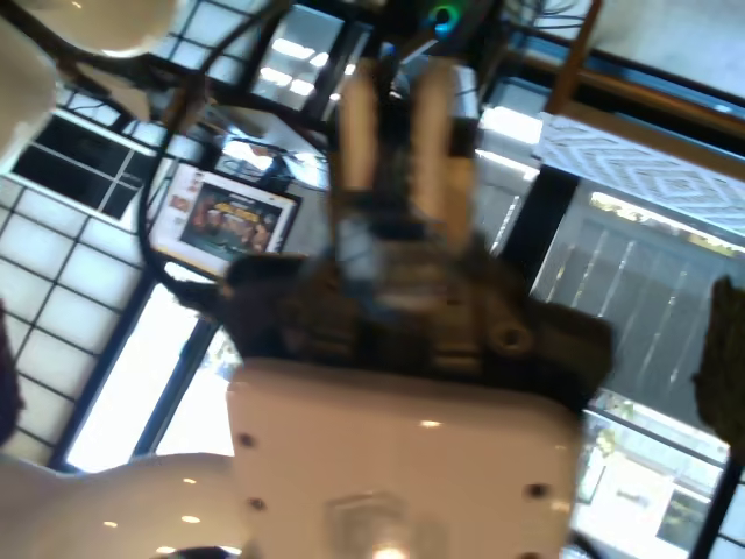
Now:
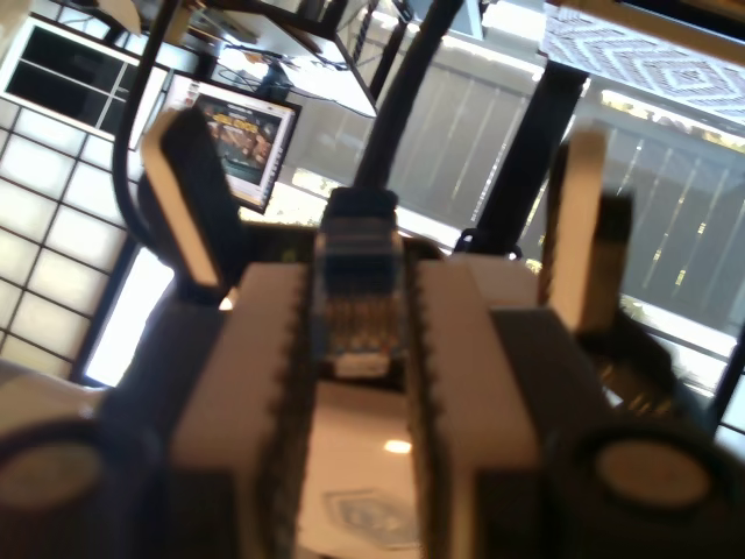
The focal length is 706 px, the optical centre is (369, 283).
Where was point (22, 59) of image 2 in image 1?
[32, 143]
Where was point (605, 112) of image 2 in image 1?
[595, 213]
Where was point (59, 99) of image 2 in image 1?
[64, 182]
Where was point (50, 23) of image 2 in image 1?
[62, 109]
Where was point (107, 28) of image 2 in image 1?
[117, 115]
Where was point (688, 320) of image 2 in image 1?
[681, 422]
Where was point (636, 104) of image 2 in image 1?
[624, 206]
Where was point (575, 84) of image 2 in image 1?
[568, 186]
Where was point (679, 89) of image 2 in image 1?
[670, 196]
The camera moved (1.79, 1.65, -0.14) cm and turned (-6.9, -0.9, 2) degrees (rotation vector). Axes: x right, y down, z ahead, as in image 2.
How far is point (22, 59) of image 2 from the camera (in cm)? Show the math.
In image 1: (32, 143)
Lens distortion: small
With the camera's turn undone = (32, 143) rotated by (6.9, 0.9, -2) degrees = (29, 66)
Parallax in x = 29 - 22 = 7 px, too small to triangulate
Estimated depth ≈ 245.1 cm
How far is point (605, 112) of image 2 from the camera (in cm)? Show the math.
In image 1: (595, 213)
Lens distortion: small
With the camera's turn undone = (595, 213) rotated by (6.9, 0.9, -2) degrees = (608, 117)
Parallax in y = 117 - 112 = 5 px, too small to triangulate
Estimated depth ≈ 309.1 cm
